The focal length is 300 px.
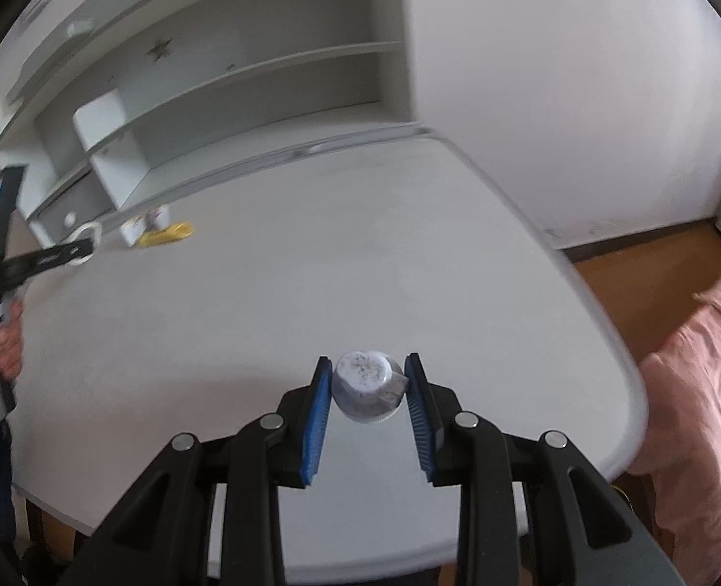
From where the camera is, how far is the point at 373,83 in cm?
43.4

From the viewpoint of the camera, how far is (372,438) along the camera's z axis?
0.418 ft

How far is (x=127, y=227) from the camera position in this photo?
25.4 cm

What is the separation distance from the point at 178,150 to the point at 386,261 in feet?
1.655

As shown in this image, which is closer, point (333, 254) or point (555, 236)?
point (333, 254)

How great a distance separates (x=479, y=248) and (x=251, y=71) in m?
0.336

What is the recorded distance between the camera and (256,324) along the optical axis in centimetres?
17.9

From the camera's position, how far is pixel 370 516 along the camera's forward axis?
10.3 centimetres

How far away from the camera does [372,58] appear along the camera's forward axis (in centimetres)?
39.6

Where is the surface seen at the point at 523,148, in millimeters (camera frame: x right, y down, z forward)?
(412, -371, 613)

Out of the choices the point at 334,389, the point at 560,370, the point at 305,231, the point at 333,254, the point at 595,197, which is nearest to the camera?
the point at 334,389

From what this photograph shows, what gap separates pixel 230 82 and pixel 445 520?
0.450 m

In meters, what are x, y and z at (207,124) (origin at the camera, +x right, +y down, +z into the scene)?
(-0.279, -0.303, 0.423)

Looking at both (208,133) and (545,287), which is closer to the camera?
(545,287)

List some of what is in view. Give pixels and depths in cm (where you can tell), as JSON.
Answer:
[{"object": "pink cloth", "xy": [696, 388]}, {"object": "tape roll", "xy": [87, 234]}, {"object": "small crumpled white cup", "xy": [364, 386], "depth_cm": 10.3}, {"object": "yellow wrapper", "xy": [166, 234], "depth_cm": 25.0}]

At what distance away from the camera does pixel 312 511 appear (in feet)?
0.351

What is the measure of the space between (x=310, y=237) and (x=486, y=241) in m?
0.132

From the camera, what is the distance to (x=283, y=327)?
0.175 meters
